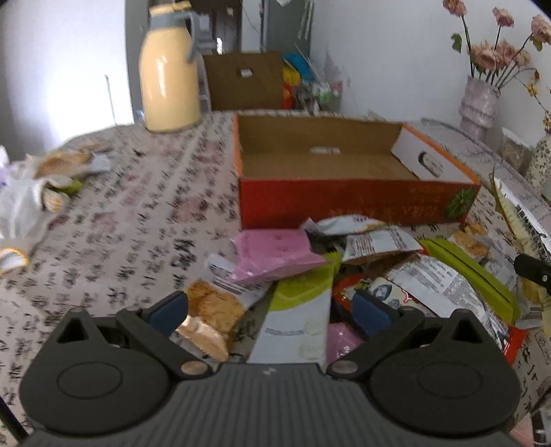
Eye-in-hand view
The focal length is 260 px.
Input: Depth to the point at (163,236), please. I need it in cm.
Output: Roughly 26 cm from the viewpoint.
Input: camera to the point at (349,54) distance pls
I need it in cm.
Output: The point at (349,54) sits about 162 cm away.
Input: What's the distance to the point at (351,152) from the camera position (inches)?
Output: Its depth is about 18 in.
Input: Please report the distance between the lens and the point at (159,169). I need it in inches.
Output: The point at (159,169) sits about 15 in away.
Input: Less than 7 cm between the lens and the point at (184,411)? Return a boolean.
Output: True
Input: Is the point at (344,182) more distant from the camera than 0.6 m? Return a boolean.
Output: False
